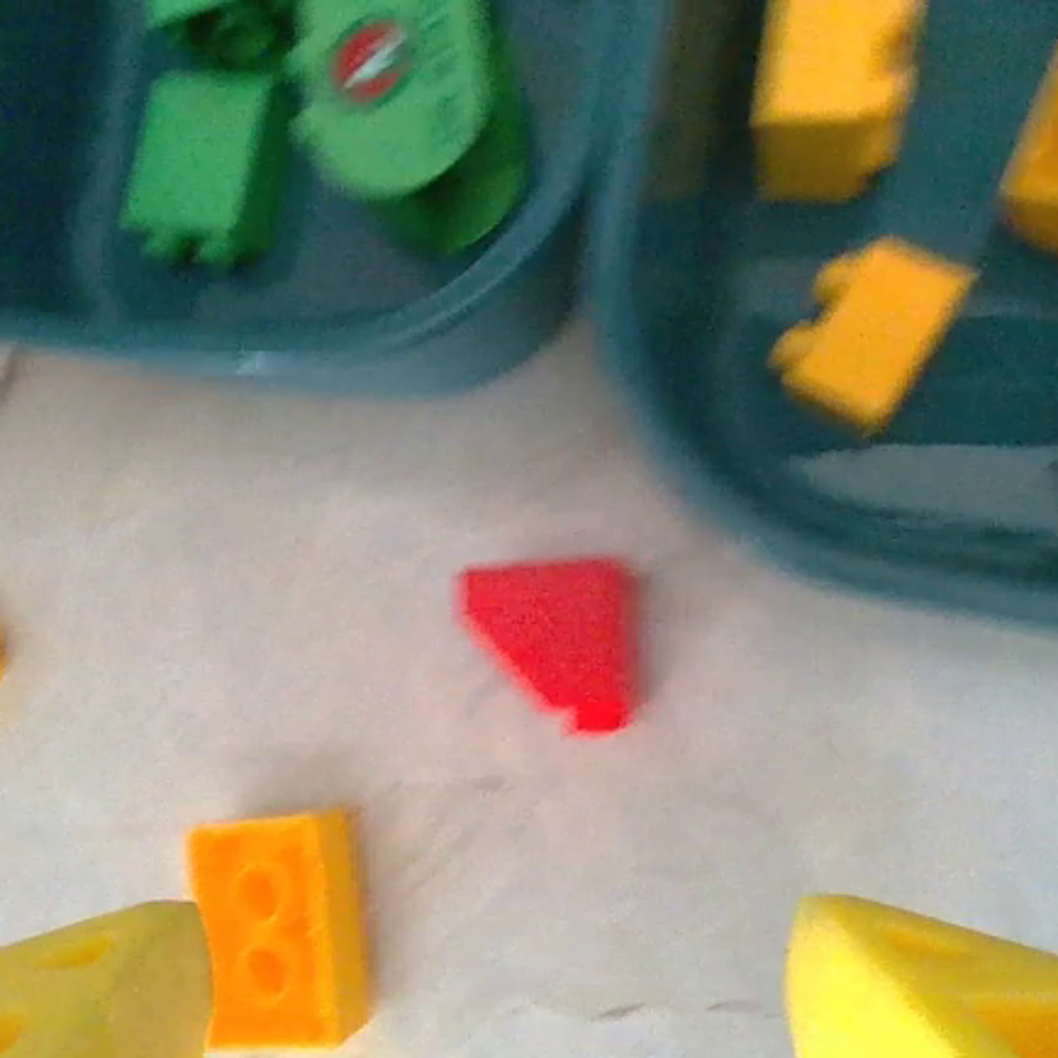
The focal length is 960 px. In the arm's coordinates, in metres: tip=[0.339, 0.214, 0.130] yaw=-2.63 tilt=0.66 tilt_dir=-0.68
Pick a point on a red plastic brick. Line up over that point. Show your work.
Red plastic brick: pixel (552, 620)
Where the gripper would land: (646, 828)
Gap right in the image ≈ -0.012 m
Gap up in the image ≈ 0.042 m
Image right, in the arm's axes = (cos(yaw), sin(yaw)) = (cos(-2.63), sin(-2.63)) = (-0.872, -0.490)
Image up, in the arm's axes = (-sin(yaw), cos(yaw)) = (0.490, -0.872)
Move = gap right × image right + gap up × image up = -0.012 × (-0.872, -0.490) + 0.042 × (0.490, -0.872) = (0.031, -0.031) m
Goal = tip + move = (0.339, 0.214) + (0.031, -0.031) = (0.370, 0.183) m
Distance to move = √(0.031² + (-0.031)²) = 0.044 m
Already lined up (within 0.02 m)? 0.044 ≥ 0.02, so no
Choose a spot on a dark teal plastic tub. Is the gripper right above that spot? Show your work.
Dark teal plastic tub: pixel (995, 505)
Where the gripper would land: (646, 828)
Gap right in the image ≈ 0.071 m
Gap up in the image ≈ 0.063 m
Image right, in the arm's axes = (cos(yaw), sin(yaw)) = (cos(-2.63), sin(-2.63)) = (-0.872, -0.490)
Image up, in the arm's axes = (-sin(yaw), cos(yaw)) = (0.490, -0.872)
Move = gap right × image right + gap up × image up = 0.071 × (-0.872, -0.490) + 0.063 × (0.490, -0.872) = (-0.031, -0.090) m
Goal = tip + move = (0.339, 0.214) + (-0.031, -0.090) = (0.308, 0.124) m
Distance to move = √((-0.031)² + (-0.090)²) = 0.095 m
Lined up (within 0.02 m)? 0.095 ≥ 0.02, so no
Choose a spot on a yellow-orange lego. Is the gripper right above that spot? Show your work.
Yellow-orange lego: pixel (276, 883)
Where the gripper would land: (646, 828)
Gap right in the image ≈ -0.076 m
Gap up in the image ≈ -0.010 m
Image right, in the arm's axes = (cos(yaw), sin(yaw)) = (cos(-2.63), sin(-2.63)) = (-0.872, -0.490)
Image up, in the arm's axes = (-sin(yaw), cos(yaw)) = (0.490, -0.872)
Move = gap right × image right + gap up × image up = -0.076 × (-0.872, -0.490) + (-0.010) × (0.490, -0.872) = (0.061, 0.046) m
Goal = tip + move = (0.339, 0.214) + (0.061, 0.046) = (0.400, 0.260) m
Distance to move = √(0.061² + 0.046²) = 0.076 m
Lined up (within 0.02 m)? 0.076 ≥ 0.02, so no
